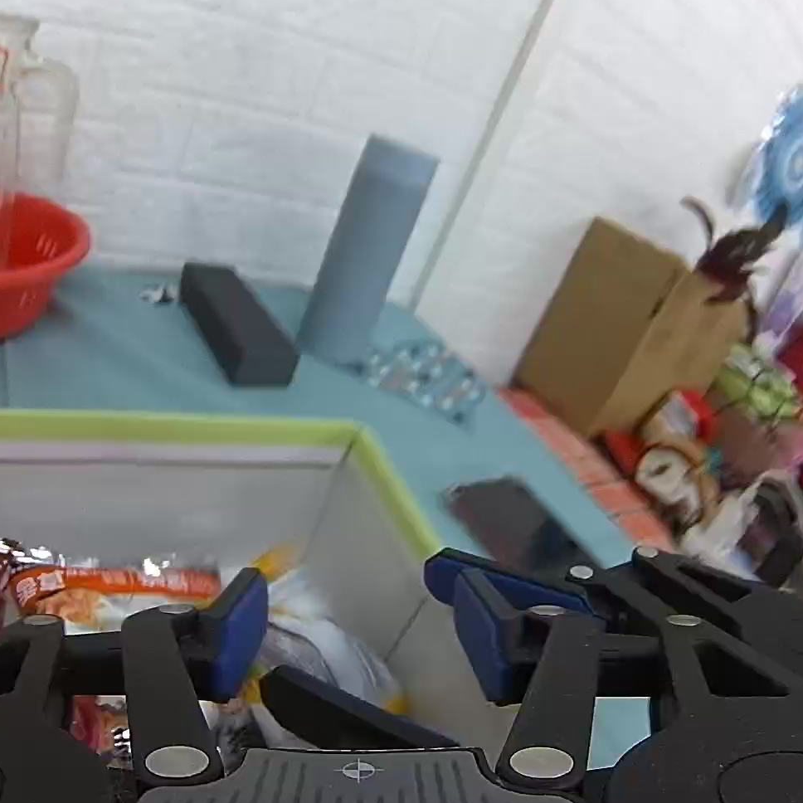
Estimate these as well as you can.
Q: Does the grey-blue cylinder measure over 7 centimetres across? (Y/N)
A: N
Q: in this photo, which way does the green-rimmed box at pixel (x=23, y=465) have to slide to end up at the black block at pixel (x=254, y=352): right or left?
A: right
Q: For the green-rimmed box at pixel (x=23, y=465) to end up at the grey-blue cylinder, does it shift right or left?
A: right
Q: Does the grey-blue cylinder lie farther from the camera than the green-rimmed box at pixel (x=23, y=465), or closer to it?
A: farther
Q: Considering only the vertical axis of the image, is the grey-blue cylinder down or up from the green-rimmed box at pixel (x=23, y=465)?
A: up
